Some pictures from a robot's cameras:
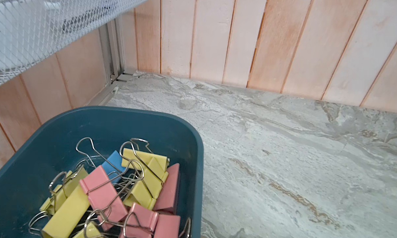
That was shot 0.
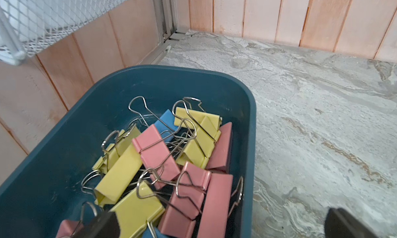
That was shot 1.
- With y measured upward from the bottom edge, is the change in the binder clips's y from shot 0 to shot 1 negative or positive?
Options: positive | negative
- positive
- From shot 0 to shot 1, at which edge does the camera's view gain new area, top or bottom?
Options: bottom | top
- bottom
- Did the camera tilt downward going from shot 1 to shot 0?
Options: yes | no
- no
